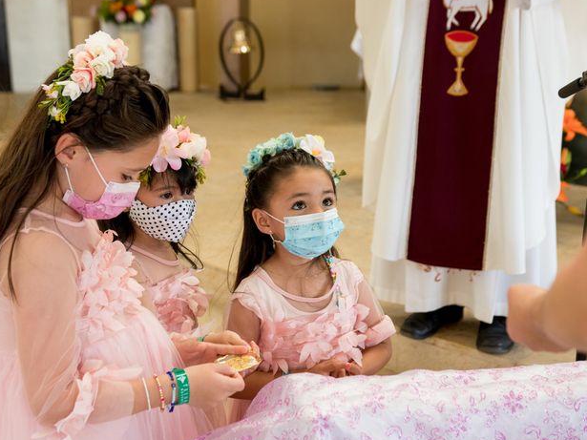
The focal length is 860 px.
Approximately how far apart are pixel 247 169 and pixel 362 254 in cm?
211

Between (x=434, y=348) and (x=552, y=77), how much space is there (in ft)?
3.68

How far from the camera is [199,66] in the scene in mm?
10823

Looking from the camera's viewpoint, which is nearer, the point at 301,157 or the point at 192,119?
the point at 301,157

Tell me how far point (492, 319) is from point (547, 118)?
2.66 ft

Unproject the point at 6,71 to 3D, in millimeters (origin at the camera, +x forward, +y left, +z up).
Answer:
(6977, 2337, 1211)

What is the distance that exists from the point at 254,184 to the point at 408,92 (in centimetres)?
105

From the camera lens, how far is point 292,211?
2307mm

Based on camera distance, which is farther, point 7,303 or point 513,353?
point 513,353

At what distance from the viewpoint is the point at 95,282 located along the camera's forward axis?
6.00 feet

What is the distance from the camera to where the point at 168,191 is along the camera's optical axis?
2.43 metres

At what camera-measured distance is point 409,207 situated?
3350 millimetres

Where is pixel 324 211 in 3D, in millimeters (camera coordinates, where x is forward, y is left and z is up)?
(2310, -85, 23)

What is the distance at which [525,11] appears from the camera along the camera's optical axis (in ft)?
9.95

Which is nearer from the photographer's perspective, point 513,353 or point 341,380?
point 341,380

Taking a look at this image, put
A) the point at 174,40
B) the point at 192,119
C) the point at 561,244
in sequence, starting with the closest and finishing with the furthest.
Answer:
1. the point at 561,244
2. the point at 192,119
3. the point at 174,40

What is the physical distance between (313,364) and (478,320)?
1.51 metres

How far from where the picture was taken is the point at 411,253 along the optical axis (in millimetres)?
3361

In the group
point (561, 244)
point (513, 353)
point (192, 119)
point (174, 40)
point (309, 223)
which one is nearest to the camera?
point (309, 223)

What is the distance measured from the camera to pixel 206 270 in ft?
13.8

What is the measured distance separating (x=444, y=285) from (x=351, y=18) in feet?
26.8

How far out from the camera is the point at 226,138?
7403 millimetres

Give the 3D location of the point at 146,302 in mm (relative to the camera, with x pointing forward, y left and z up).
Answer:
(2106, 361, -202)
